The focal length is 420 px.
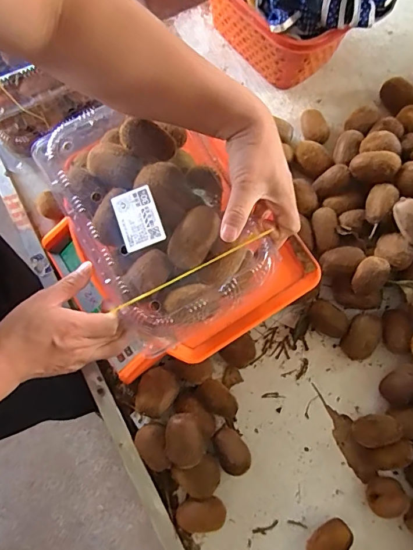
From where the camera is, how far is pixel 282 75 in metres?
0.644

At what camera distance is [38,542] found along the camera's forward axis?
1.219 metres

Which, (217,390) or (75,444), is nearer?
(217,390)

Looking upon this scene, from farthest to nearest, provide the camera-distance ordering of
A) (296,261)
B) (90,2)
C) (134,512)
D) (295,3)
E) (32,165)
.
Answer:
(134,512) > (32,165) > (295,3) > (296,261) > (90,2)

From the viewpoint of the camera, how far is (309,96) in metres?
0.678

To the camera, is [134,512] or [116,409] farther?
[134,512]

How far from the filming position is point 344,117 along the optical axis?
0.664 metres

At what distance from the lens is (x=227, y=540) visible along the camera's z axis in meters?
0.536

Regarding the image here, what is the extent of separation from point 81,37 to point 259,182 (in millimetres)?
199

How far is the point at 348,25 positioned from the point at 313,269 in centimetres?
33.9

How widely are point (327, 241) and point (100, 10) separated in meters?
0.389

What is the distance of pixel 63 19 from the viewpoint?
0.349m

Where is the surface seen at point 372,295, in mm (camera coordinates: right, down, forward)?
(225, 28, 567)

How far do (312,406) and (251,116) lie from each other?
15.26 inches

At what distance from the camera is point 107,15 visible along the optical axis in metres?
0.355

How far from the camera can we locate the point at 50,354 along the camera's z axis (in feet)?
1.288

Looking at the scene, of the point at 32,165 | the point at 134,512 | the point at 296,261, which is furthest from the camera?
the point at 134,512

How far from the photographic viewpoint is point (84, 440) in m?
1.268

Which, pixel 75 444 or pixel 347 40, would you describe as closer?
pixel 347 40

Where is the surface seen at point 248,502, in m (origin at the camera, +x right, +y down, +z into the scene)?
(0.054, 0.295, 0.543)

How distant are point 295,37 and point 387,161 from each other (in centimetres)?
21.4

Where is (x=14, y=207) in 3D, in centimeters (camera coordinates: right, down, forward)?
(-28.6, -10.1, 62.3)

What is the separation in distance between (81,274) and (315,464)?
0.393 m
